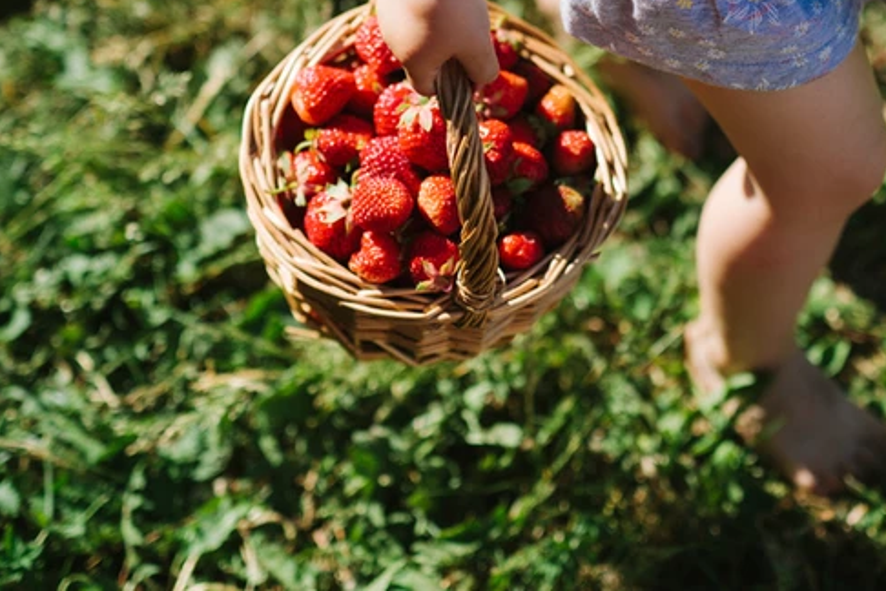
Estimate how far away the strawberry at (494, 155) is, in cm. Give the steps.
Opposite edges: (491, 118), (502, 183)
Real size ≈ 3.2 cm
Size in the image = √((502 − 491)² + (183 − 118)²) = 66 px
Focal length ≈ 2020 px
Depth = focal length × real size ÷ size in the image = 2020 × 3.2 ÷ 66 = 97.9 cm
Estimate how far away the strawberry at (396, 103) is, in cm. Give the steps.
Opposite edges: (407, 79), (376, 134)
Real size ≈ 3.1 cm
Size in the image = √((407 − 376)² + (134 − 79)²) = 63 px
Depth = focal length × real size ÷ size in the image = 2020 × 3.1 ÷ 63 = 99.4 cm
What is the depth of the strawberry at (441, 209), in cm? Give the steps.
Opposite edges: (433, 174), (445, 236)
Real size ≈ 2.9 cm
Size in the image = √((445 − 433)² + (236 − 174)²) = 63 px
Depth = focal length × real size ÷ size in the image = 2020 × 2.9 ÷ 63 = 93.0 cm
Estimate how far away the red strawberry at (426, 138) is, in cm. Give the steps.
Opposite edges: (418, 95), (424, 170)
Real size ≈ 3.6 cm
Size in the image = √((424 − 418)² + (170 − 95)²) = 75 px
Depth = focal length × real size ÷ size in the image = 2020 × 3.6 ÷ 75 = 97.0 cm
